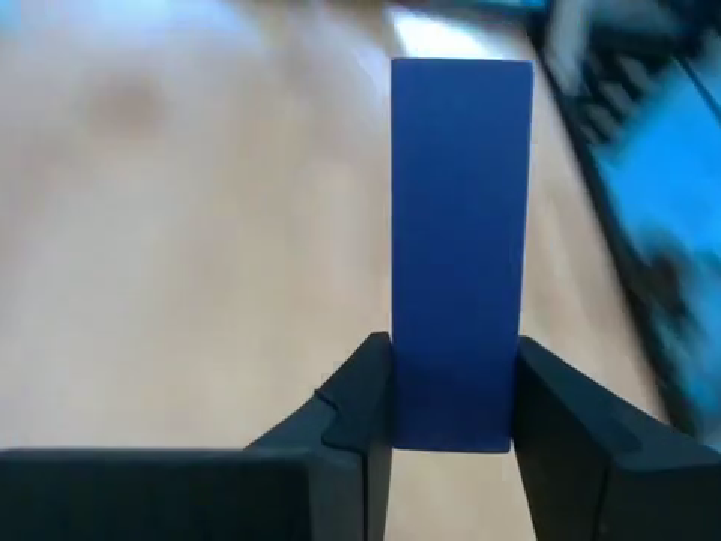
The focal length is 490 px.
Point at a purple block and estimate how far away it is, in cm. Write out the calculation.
Location: (454, 248)
Endpoints: (461, 60), (461, 451)
Apparent size = 451 - 60 = 391 px
Real size ~ 7.5 cm
Depth = focal length * real size / apparent size = 490 * 7.5 / 391 = 9.4 cm
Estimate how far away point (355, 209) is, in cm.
44.2
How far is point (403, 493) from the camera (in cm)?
31.4
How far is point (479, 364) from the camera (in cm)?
9.5
